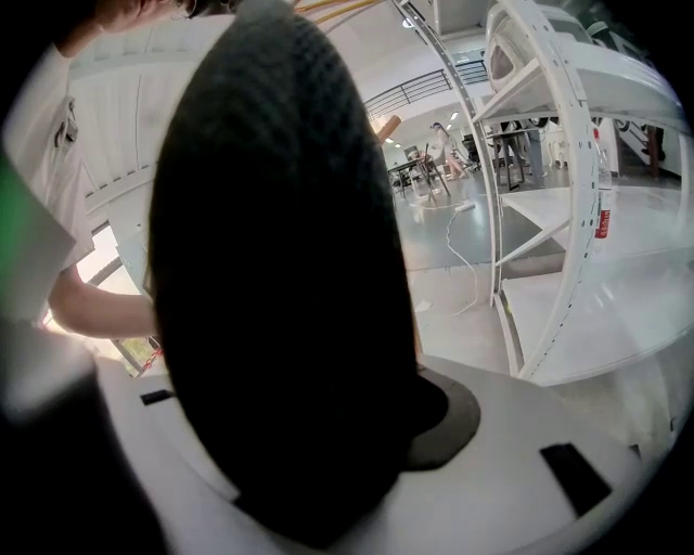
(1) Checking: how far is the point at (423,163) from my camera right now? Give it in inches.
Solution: 98.2 in
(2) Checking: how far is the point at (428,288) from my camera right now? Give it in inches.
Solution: 41.3 in
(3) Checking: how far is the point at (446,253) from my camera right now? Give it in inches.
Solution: 41.2 in
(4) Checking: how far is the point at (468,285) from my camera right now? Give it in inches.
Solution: 34.4 in
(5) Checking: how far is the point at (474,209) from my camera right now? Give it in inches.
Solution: 57.2 in
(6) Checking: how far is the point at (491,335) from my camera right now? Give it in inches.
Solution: 26.7 in
